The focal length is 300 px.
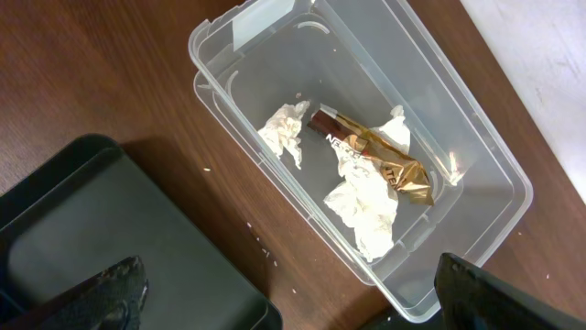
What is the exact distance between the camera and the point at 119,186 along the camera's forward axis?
305 millimetres

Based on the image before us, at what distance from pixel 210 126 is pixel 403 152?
0.22m

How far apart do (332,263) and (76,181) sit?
29.1 centimetres

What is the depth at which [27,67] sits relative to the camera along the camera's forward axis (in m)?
0.29

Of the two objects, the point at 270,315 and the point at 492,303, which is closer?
the point at 492,303

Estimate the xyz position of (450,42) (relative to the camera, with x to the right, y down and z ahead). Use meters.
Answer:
(0.217, -0.171, 0.408)

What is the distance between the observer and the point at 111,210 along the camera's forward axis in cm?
30.3

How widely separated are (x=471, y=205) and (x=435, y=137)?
9.3 centimetres

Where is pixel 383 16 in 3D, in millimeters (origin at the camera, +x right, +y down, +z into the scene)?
(92, -154, 305)

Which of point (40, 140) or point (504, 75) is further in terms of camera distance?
point (504, 75)

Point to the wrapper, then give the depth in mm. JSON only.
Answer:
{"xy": [375, 159], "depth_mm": 327}

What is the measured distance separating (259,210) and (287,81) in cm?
15.4

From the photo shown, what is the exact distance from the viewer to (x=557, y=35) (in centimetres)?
34.6

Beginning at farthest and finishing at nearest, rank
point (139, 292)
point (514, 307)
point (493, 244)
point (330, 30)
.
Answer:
point (330, 30), point (493, 244), point (139, 292), point (514, 307)

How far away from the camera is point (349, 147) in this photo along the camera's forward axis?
324 mm

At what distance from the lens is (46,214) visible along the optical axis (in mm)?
290

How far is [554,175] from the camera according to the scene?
17.34 inches

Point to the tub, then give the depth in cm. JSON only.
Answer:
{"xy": [276, 38], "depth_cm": 34.9}

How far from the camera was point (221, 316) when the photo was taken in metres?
0.32
